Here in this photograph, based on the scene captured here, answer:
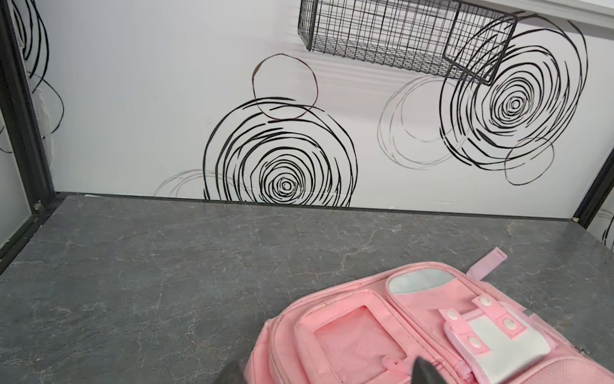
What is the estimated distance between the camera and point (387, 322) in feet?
1.213

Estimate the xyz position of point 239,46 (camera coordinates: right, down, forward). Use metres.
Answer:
(-0.113, -0.235, 0.589)

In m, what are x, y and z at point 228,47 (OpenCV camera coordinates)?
(-0.131, -0.233, 0.588)

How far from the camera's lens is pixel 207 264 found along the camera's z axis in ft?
1.757

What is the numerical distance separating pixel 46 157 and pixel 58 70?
5.81 inches

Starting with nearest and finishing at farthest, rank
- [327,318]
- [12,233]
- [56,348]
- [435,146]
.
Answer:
[327,318], [56,348], [12,233], [435,146]

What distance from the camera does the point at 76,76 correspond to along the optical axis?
0.590 metres

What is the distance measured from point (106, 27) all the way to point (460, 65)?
0.621 m

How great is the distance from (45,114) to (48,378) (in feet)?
1.389

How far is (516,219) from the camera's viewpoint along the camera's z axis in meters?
0.769

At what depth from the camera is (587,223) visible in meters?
0.823

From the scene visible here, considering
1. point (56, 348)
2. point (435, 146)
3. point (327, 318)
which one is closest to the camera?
point (327, 318)

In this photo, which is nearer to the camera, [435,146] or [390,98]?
[390,98]

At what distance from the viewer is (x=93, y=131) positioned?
0.634 meters

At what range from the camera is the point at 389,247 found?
0.624 m

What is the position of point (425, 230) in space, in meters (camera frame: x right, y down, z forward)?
(0.246, 0.073, 0.684)

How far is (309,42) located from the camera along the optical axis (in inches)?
21.24

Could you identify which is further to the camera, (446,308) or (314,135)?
(314,135)

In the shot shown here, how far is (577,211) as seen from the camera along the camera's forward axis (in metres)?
0.831

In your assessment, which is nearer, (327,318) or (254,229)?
(327,318)

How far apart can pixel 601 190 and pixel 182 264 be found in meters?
0.948

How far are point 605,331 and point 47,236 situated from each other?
88.5 centimetres

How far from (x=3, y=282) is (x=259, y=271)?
321mm
